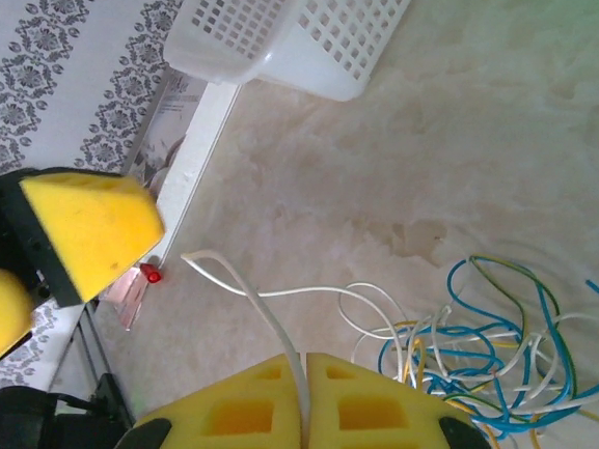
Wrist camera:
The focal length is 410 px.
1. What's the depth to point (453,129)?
0.256 metres
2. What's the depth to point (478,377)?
0.188 metres
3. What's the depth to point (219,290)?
0.397 metres
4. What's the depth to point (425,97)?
0.281 metres
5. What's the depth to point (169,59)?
0.405 metres
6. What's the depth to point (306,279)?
0.311 metres
